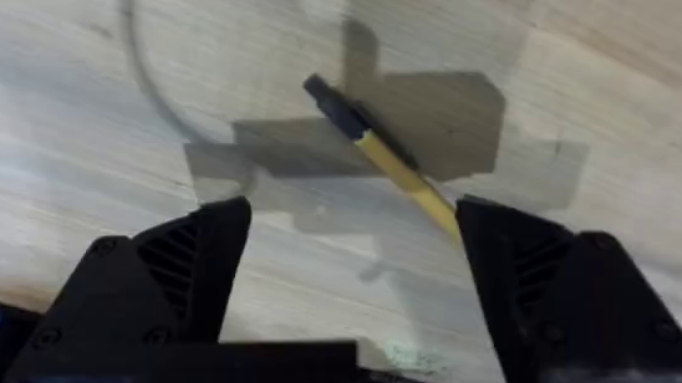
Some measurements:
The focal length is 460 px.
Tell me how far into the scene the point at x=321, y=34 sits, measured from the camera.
0.179 meters.

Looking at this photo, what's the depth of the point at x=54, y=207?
0.236 meters.

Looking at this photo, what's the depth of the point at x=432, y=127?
0.203 meters.

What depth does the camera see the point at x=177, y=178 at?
0.223 meters.

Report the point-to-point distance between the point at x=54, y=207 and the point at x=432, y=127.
0.194 meters.

